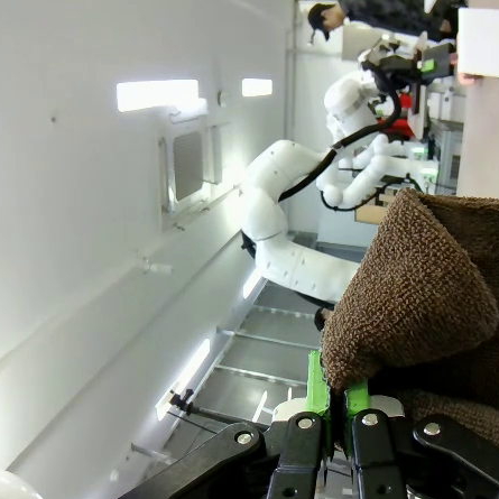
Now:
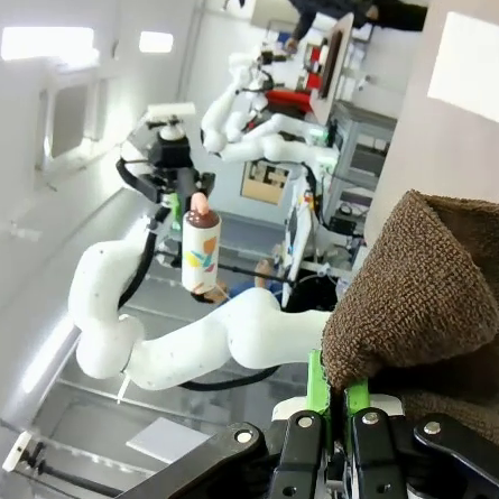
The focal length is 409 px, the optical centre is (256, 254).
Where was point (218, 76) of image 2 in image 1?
[320, 113]
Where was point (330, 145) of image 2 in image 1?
[430, 158]
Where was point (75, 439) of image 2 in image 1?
hidden
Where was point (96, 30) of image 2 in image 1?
[200, 81]
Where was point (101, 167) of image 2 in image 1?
[223, 208]
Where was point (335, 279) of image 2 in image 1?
hidden
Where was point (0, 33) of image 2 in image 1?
[115, 88]
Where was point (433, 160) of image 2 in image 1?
[487, 128]
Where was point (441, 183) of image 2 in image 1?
[493, 141]
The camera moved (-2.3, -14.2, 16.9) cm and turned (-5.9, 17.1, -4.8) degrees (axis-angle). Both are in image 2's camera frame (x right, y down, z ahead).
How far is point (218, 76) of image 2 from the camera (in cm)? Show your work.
Same point in image 1: (320, 113)
Lens distortion: too large to triangulate
Depth by eye ≈ 529.5 cm
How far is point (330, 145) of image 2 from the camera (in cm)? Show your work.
Same point in image 1: (430, 158)
Lens distortion: too large to triangulate
Depth by eye ≈ 236.9 cm
